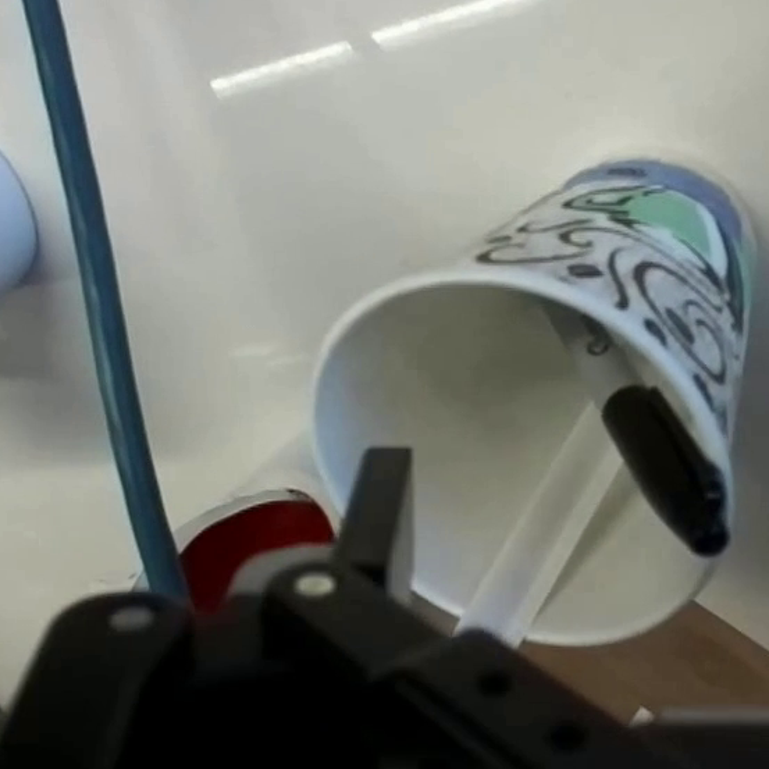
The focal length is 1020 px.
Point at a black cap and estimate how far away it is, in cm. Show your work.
Location: (665, 472)
Edges: (641, 490), (700, 448)
Size in the image = √((700 − 641)² + (490 − 448)²) = 72 px
Physical size ≈ 1.3 cm
Distance from the camera = focal length × physical size ÷ size in the image = 1020 × 1.3 ÷ 72 = 18.4 cm
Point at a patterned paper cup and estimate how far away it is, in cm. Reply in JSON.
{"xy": [629, 257], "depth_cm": 20.1}
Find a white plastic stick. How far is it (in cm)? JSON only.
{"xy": [538, 533], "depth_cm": 21.4}
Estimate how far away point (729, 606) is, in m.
0.343
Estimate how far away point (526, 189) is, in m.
0.296
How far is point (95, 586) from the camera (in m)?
0.488
